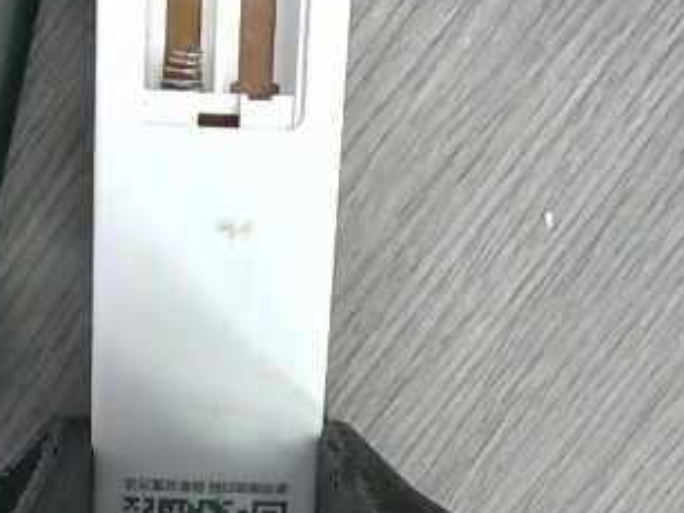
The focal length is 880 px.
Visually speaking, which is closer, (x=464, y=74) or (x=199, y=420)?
(x=199, y=420)

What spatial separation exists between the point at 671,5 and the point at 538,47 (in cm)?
2.4

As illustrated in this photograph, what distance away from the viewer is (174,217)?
0.403 feet

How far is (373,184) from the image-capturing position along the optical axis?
15.1 centimetres

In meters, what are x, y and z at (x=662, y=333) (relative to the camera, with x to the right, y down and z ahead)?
(0.056, 0.014, 0.162)

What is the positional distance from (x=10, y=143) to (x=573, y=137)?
0.094 metres

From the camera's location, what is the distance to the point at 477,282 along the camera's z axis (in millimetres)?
156

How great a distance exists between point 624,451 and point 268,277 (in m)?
0.078

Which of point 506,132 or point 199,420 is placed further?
point 506,132

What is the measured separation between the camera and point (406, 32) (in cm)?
15.1

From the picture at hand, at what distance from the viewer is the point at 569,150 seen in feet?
0.515

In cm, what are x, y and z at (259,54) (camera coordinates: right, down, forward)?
(-1.2, -2.9, 12.7)

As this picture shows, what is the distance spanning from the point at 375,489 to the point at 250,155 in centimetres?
4.9

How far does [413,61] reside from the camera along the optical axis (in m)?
0.151

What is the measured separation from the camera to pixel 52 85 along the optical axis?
5.54 inches

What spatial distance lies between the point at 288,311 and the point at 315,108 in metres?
0.029

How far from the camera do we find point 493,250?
0.156m

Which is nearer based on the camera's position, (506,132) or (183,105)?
(183,105)

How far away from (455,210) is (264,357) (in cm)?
4.6

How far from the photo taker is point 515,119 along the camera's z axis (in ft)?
0.508

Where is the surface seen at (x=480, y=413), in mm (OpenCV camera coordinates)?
(24, 28, 157)
